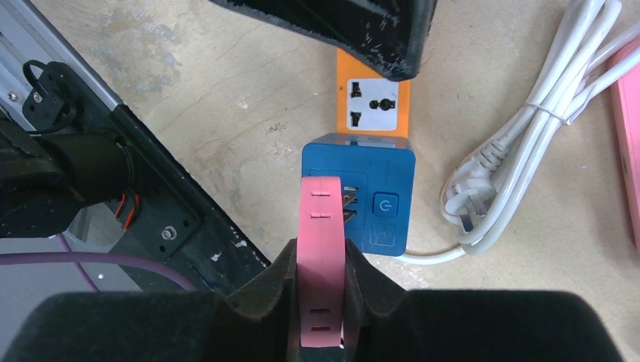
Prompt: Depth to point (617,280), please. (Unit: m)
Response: 0.239 meters from the camera.

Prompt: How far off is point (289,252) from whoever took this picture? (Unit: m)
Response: Point (289,252) sits about 0.115 meters away.

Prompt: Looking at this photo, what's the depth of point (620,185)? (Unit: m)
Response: The camera is 0.224 meters from point (620,185).

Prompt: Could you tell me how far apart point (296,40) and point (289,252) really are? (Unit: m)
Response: Somewhere around 0.191 meters.

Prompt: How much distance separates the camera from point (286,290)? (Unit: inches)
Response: Its depth is about 3.2 inches.

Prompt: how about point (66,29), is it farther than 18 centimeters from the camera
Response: Yes

